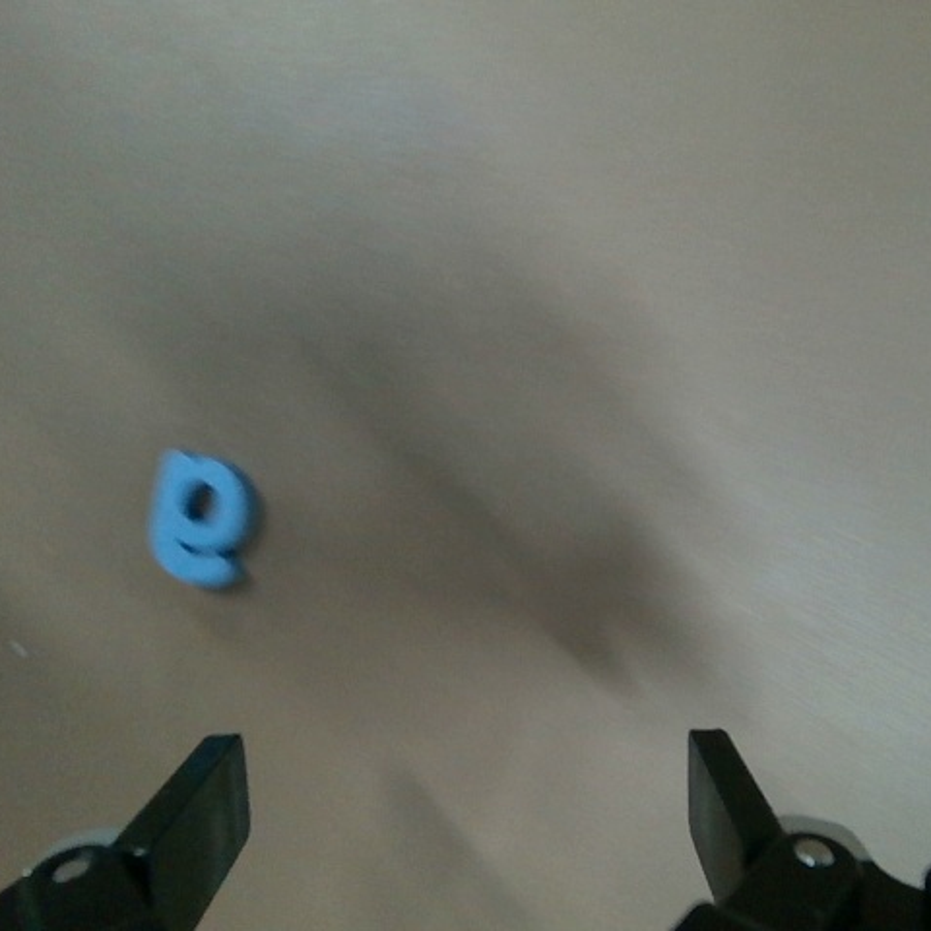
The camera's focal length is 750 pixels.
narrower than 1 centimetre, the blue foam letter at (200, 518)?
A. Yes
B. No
B.
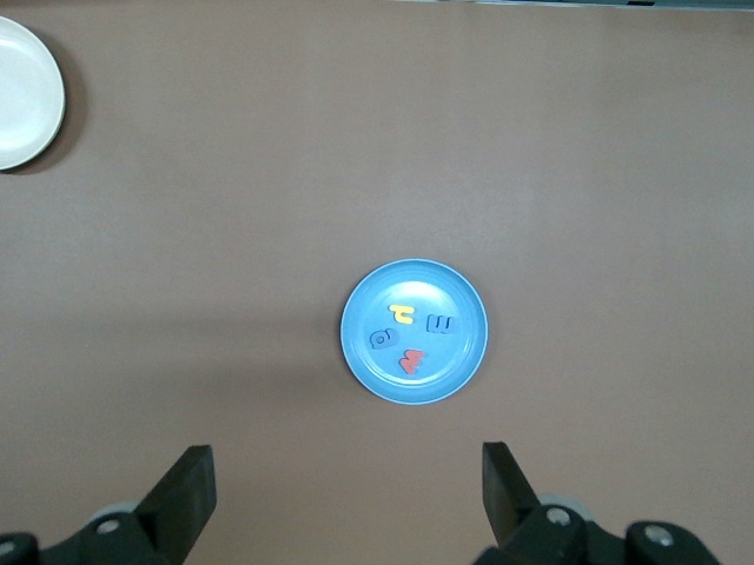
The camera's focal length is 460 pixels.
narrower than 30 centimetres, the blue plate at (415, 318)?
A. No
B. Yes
B.
